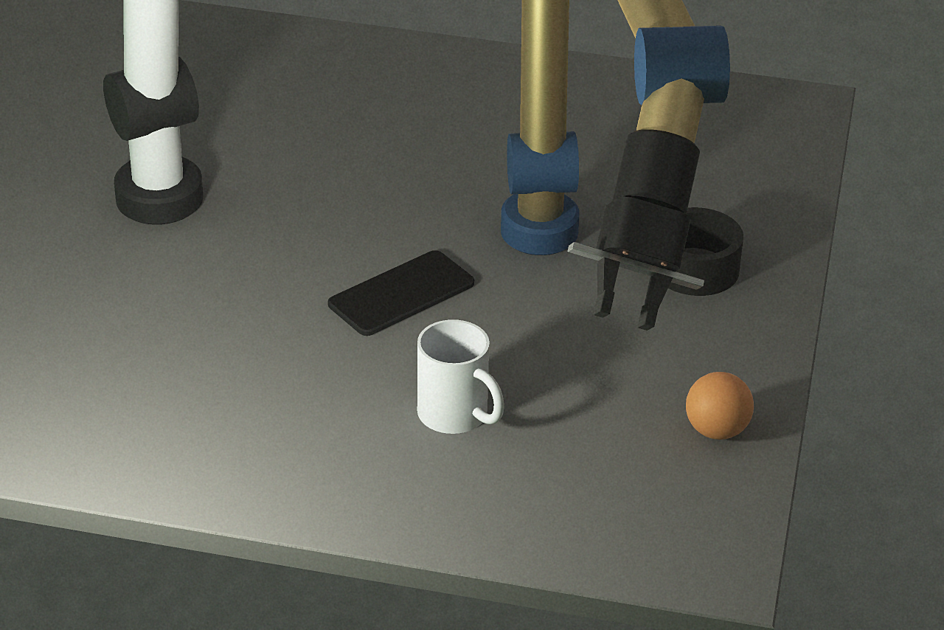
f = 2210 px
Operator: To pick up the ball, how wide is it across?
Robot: around 0.07 m
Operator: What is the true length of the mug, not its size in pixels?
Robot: around 0.11 m
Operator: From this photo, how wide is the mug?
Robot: around 0.08 m
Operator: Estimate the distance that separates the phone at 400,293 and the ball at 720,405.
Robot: around 0.39 m
